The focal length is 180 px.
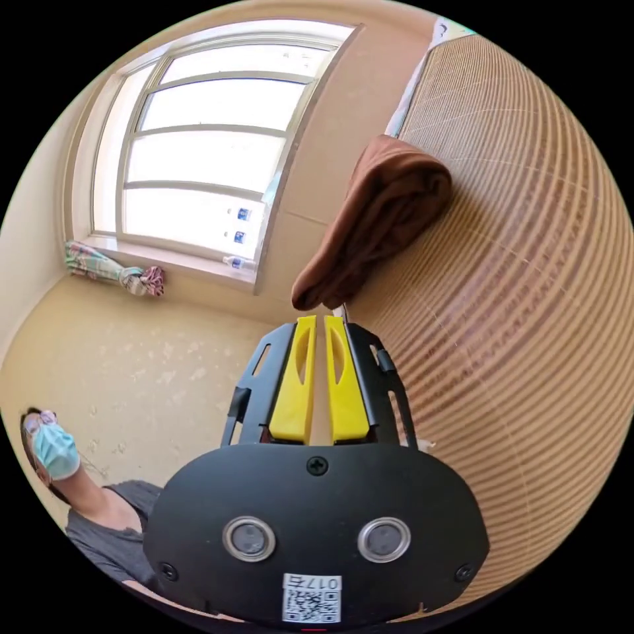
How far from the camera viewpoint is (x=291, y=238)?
91.8 centimetres

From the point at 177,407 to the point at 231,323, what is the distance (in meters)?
0.71

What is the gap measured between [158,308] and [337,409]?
1649 millimetres

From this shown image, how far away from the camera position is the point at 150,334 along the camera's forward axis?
98.7 centimetres

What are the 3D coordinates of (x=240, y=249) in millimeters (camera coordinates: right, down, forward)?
(-470, -463, 1076)

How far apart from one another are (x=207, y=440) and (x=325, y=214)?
123.0 centimetres

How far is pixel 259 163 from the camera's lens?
0.78m

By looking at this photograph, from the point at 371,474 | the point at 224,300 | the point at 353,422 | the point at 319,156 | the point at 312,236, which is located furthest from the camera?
the point at 224,300

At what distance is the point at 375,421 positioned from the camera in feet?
0.20

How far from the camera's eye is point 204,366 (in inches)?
38.77

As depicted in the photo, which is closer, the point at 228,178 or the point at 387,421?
the point at 387,421

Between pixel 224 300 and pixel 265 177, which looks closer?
pixel 265 177

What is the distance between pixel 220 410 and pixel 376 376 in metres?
1.01

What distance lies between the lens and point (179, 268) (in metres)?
1.07

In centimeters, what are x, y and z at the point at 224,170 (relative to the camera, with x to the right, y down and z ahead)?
(-52.2, -89.1, 79.4)

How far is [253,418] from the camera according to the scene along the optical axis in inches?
2.47

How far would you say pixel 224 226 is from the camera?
3.213 ft

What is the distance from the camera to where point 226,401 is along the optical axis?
2.901ft

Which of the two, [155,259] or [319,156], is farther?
[155,259]

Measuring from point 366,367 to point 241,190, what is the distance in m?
1.17

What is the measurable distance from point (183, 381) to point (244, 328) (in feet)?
1.86

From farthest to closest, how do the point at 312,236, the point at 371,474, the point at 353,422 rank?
1. the point at 312,236
2. the point at 353,422
3. the point at 371,474

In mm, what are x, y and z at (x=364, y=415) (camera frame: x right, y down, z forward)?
(19, 35, 64)
